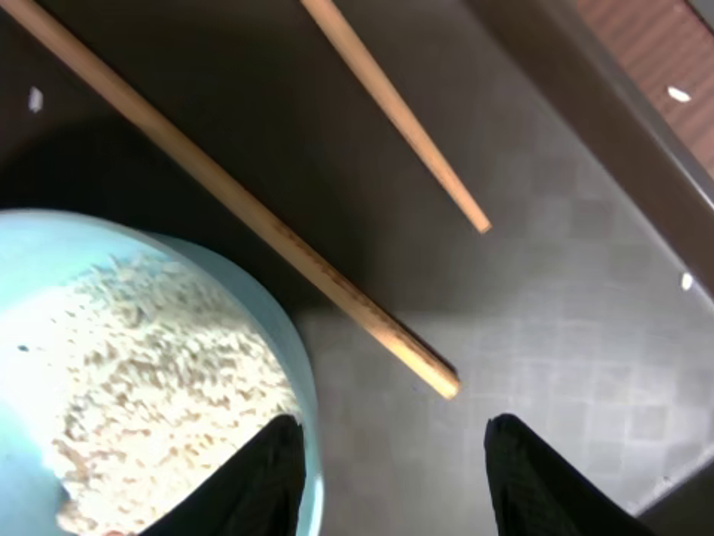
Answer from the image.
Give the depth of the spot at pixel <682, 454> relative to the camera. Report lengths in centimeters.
It's 14.5 centimeters away.
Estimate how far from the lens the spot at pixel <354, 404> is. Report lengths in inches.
It's about 6.1 inches away.
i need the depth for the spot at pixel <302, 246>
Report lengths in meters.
Looks like 0.147 meters.
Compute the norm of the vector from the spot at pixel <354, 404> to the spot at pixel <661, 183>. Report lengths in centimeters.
~11.3 centimeters
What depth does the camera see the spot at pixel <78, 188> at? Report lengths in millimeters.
It's 156 millimeters away.
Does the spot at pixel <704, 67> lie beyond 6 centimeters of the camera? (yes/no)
yes
